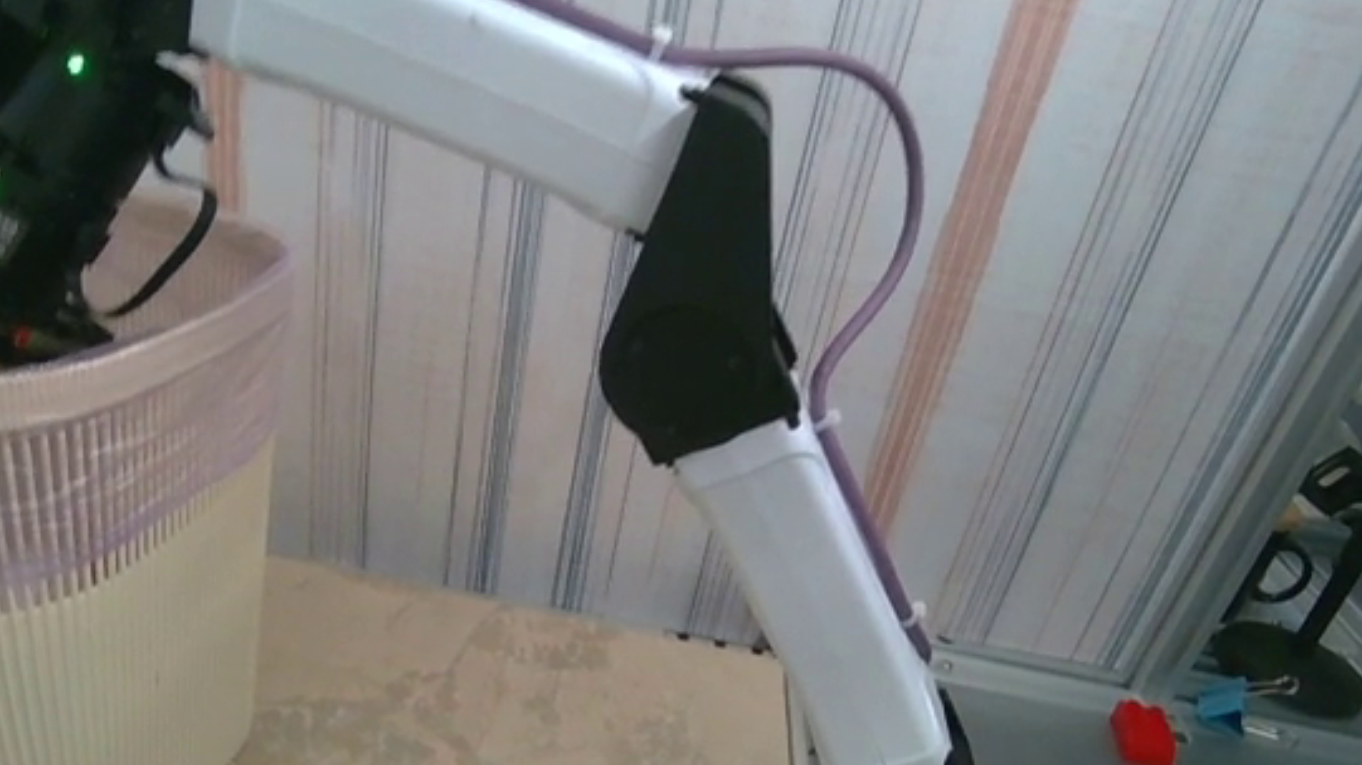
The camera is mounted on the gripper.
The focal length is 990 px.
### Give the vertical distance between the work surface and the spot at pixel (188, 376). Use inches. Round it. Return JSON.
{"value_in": 11}

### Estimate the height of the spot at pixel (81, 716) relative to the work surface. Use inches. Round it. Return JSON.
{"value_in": 5}

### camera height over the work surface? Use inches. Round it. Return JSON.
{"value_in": 18}

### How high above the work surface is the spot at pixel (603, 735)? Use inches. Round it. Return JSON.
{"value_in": 0}

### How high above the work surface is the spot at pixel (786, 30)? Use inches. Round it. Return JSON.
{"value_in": 17}

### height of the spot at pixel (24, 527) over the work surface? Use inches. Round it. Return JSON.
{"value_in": 9}

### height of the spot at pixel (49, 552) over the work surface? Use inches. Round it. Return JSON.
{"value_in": 9}

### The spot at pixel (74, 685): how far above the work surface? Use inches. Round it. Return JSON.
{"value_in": 6}

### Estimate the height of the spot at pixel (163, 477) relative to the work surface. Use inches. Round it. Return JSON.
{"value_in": 10}

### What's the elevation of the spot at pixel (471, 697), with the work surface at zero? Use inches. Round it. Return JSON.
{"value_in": 0}

